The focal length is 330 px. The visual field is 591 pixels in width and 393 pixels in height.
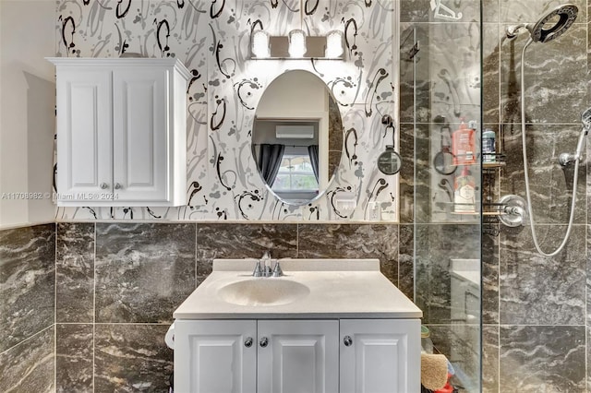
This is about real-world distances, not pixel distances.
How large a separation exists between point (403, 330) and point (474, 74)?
0.99 m

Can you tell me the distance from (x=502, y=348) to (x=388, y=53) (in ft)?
5.71

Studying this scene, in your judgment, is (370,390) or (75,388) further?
(75,388)

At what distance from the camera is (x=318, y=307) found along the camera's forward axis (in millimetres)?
1287

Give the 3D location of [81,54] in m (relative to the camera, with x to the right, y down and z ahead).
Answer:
(-1.21, -0.81, 1.85)

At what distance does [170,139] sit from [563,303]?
7.25 ft

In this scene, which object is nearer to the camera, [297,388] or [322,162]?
[297,388]

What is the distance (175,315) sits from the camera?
122cm

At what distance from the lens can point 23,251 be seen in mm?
1629

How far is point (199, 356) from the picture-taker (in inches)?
48.0

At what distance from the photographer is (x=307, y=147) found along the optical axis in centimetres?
184

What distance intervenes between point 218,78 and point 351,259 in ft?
4.16

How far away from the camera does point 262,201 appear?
185 cm

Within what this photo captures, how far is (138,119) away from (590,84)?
231 cm

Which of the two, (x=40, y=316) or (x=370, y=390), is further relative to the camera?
(x=40, y=316)

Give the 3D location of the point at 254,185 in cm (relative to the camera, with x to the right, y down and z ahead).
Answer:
(-23, -6, 185)

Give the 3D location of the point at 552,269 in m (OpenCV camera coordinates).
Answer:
(1.36, 0.39, 1.72)

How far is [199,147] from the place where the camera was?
1845 millimetres

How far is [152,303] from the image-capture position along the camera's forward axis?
1830mm

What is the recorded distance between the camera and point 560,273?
5.63ft

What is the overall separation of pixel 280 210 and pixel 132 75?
1017 millimetres
